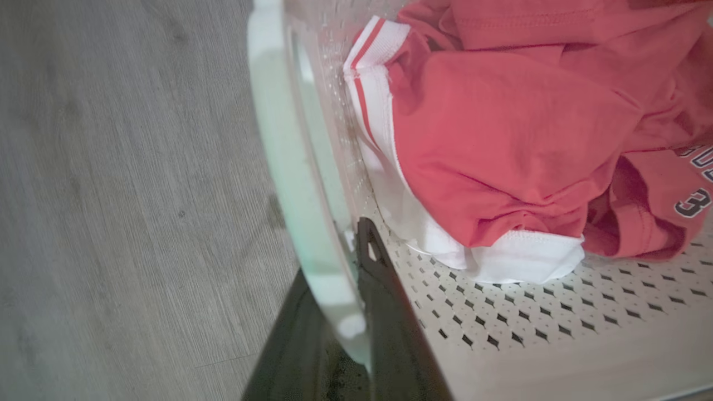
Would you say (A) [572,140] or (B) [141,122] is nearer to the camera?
(A) [572,140]

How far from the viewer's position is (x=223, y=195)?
1.285 ft

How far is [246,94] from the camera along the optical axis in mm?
385

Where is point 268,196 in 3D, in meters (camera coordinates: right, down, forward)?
(-0.124, 0.006, 0.391)

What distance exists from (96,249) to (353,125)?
46.9 cm

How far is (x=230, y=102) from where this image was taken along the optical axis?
38.5cm

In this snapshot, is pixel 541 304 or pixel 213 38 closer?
pixel 541 304

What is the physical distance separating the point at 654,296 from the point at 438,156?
17.5 centimetres

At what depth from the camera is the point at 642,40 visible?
15.2 cm

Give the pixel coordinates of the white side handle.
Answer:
[289,167]

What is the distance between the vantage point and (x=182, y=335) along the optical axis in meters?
0.405

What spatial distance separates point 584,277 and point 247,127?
40.5cm

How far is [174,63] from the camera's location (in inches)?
15.10

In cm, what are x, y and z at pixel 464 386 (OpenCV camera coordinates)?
(5.6, 9.9, 13.6)

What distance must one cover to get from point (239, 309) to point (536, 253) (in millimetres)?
389

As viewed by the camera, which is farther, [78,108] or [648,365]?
[78,108]

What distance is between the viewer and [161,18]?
0.380 m

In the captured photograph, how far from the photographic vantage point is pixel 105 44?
1.257 feet
